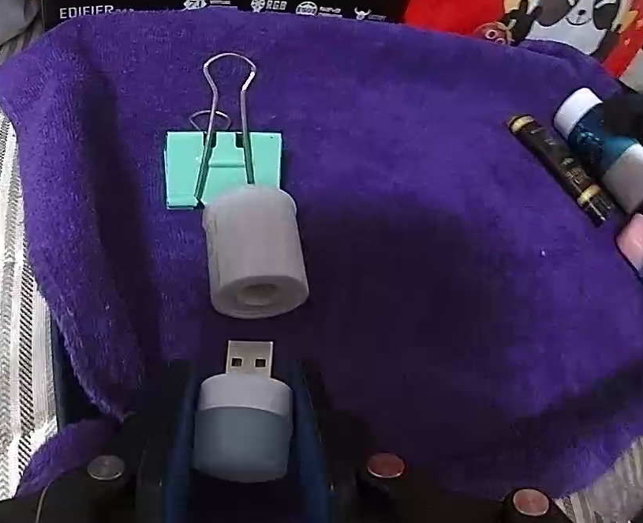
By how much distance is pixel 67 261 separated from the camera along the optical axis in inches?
4.30

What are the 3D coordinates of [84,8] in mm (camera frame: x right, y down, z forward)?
(-115, -129, 198)

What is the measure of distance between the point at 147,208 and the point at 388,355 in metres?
0.096

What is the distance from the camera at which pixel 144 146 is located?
173mm

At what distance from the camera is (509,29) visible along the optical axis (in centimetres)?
26.6

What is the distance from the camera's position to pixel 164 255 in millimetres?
153

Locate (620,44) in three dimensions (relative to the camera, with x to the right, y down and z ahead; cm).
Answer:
(25.2, -17.0, 31.2)

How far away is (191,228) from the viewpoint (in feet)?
0.529

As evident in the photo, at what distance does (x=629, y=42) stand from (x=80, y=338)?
428 millimetres

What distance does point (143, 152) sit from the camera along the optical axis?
0.172 metres

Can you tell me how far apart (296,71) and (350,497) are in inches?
7.33

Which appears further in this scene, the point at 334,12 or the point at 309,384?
the point at 334,12

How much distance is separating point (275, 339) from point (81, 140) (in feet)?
0.287

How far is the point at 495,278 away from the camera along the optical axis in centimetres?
19.1

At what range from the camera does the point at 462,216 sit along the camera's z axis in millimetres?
205

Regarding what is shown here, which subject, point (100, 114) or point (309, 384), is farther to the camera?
point (100, 114)

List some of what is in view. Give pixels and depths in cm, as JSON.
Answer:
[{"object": "USB plug", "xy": [243, 418], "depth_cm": 10.1}, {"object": "white roll", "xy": [256, 252], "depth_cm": 13.2}, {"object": "purple towel", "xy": [409, 272], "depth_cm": 17.9}]

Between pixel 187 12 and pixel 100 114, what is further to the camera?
pixel 187 12
